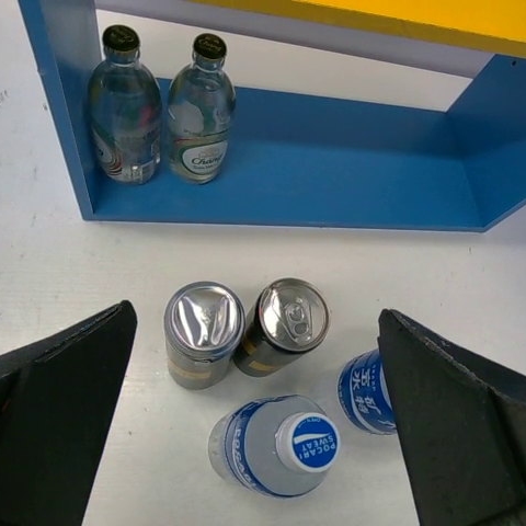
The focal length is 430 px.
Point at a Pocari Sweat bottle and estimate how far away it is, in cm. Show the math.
Position in the image: (275, 446)
Endpoints: (256, 491), (292, 395)
Span in the image = sqrt((292 - 256)^2 + (491 - 395)^2) = 103 px
True span ≈ 5.8 cm
Depth = focal length * true span / span in the image = 430 * 5.8 / 103 = 24.2 cm
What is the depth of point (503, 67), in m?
0.54
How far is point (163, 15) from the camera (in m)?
0.59
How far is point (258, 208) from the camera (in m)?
0.50
